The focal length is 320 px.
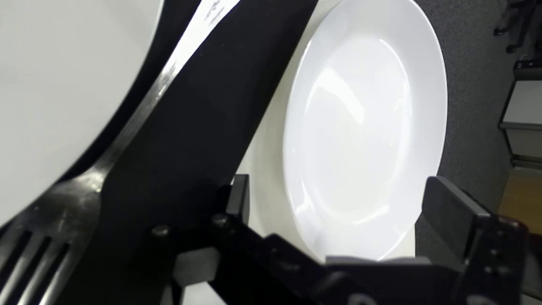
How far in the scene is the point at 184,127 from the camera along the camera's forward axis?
14.7 centimetres

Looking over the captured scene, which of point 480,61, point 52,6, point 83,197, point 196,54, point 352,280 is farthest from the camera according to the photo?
point 480,61

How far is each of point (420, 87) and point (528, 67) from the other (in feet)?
10.79

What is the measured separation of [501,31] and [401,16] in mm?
2881

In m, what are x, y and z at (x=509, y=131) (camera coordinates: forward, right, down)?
(2.815, 2.112, -0.189)

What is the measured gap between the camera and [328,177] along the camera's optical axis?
0.22m

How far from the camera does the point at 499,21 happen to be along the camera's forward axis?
7.894ft

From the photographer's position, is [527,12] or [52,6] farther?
[527,12]

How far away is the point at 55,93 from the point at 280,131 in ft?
0.37

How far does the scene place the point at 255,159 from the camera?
0.580 ft

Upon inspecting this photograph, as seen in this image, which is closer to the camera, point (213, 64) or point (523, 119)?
point (213, 64)

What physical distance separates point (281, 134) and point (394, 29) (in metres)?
0.12

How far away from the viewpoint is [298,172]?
19.8 cm

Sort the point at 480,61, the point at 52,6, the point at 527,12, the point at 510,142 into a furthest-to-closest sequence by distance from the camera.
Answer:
1. the point at 510,142
2. the point at 527,12
3. the point at 480,61
4. the point at 52,6

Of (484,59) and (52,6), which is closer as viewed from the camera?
(52,6)

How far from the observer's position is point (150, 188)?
14.1 cm

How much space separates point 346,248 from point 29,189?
208mm

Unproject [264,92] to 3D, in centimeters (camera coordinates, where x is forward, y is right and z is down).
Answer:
(17.3, -0.4, -3.3)

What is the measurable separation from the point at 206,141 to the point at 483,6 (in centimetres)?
271.1

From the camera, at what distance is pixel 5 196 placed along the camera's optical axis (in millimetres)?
93

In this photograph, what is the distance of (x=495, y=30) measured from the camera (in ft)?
7.85

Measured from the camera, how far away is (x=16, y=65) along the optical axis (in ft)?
0.31

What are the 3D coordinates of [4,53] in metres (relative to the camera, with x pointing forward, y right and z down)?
(0.094, -0.078, -0.029)
